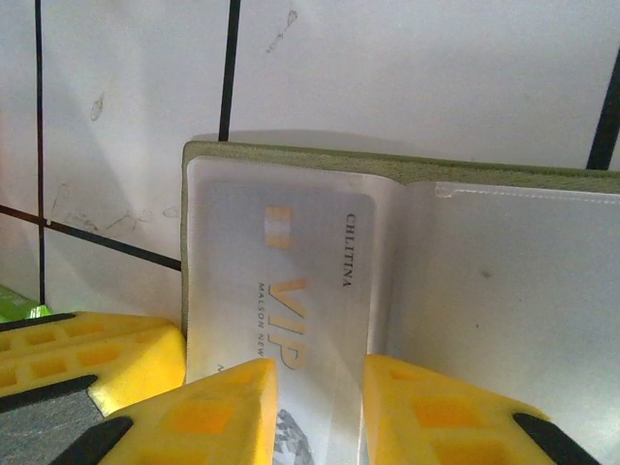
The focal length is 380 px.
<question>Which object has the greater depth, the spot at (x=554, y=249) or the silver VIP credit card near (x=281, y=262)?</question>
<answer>That would be the silver VIP credit card near (x=281, y=262).</answer>
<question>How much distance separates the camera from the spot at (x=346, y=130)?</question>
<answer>The spot at (x=346, y=130) sits about 10.4cm away.</answer>
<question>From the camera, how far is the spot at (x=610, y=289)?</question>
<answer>Close to 7.3cm.</answer>
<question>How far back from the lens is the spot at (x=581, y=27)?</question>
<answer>That's 7.9cm.</answer>
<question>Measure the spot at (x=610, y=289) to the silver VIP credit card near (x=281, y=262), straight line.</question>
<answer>Estimated: 7.2cm.</answer>
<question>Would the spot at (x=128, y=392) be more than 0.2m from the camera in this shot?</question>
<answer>No</answer>
